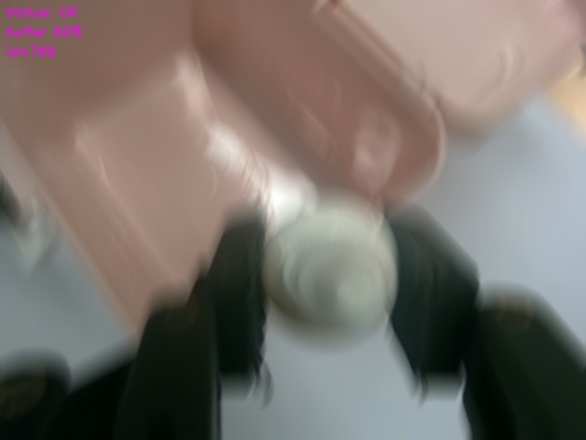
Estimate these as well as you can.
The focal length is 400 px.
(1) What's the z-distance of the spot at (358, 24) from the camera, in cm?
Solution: 20.1
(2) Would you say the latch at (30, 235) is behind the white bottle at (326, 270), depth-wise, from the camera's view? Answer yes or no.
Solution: Yes
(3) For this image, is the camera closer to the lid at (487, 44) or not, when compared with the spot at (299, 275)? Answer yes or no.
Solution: No
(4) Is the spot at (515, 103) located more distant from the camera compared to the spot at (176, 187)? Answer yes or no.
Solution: No
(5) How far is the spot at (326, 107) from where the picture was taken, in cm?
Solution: 25.5
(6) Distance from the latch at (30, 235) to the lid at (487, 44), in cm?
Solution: 26.9
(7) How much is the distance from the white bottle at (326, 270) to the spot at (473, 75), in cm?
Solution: 20.0
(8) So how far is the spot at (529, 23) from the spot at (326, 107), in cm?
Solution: 13.7
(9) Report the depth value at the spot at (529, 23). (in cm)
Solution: 24.8
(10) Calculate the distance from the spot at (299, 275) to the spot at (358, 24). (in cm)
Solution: 16.6
